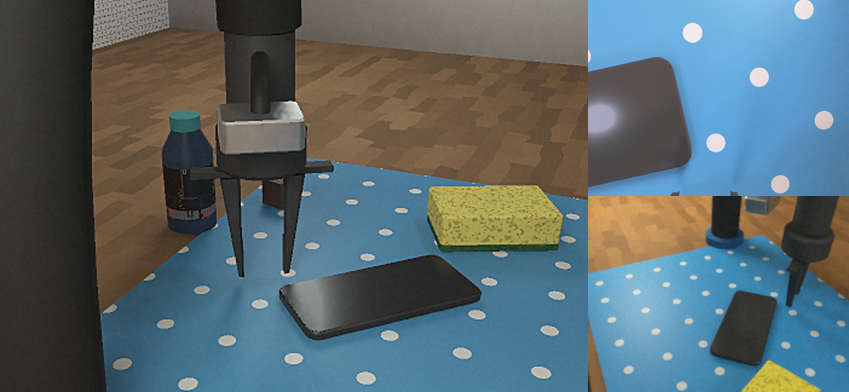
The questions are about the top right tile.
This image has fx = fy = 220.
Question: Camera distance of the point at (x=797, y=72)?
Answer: It's 155 mm away.

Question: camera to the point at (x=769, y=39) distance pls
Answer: Somewhere near 153 mm.

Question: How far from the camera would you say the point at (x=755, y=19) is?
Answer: It's 152 mm away.

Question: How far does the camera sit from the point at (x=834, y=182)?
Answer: 160 mm, roughly.

